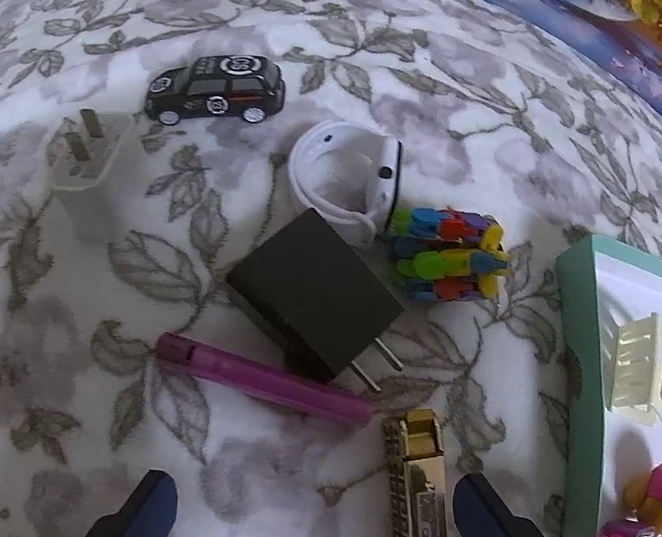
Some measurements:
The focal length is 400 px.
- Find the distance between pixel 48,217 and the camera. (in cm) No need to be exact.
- 16 cm
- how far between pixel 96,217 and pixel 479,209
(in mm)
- 178 mm
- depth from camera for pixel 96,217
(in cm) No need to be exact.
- 14 cm
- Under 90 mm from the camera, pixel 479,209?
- No
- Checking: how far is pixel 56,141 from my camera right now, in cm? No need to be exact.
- 18 cm
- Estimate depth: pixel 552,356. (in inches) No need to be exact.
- 7 in
